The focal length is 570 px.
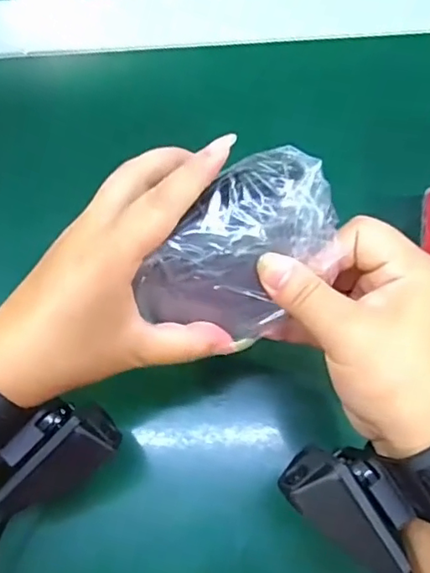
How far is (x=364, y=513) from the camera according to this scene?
254 mm

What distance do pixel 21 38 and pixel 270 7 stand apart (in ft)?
0.618

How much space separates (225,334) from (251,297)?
0.022 meters

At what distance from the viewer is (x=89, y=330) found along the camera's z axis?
0.243 metres

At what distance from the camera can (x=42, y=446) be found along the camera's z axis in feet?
0.882

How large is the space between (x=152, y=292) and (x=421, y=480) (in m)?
0.145

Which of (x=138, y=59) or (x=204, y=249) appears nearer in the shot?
(x=204, y=249)

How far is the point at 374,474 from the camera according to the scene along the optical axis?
255 millimetres

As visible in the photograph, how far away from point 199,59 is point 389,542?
0.349 m

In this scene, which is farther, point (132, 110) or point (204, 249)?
point (132, 110)

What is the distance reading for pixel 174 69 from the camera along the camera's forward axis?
440 mm

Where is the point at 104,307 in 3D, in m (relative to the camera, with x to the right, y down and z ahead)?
(-0.048, 0.010, 0.243)

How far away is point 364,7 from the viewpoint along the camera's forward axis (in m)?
0.447

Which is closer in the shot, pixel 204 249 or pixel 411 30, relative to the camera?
pixel 204 249

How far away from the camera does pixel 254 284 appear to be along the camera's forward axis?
271 millimetres

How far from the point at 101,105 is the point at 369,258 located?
26.4 cm

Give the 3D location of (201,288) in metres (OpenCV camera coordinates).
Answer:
(-0.007, 0.002, 0.269)

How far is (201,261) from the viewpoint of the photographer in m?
0.261

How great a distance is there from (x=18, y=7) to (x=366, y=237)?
1.183 ft

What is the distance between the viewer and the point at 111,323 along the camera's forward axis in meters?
0.248

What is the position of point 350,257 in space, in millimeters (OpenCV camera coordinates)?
(60, -12, 264)
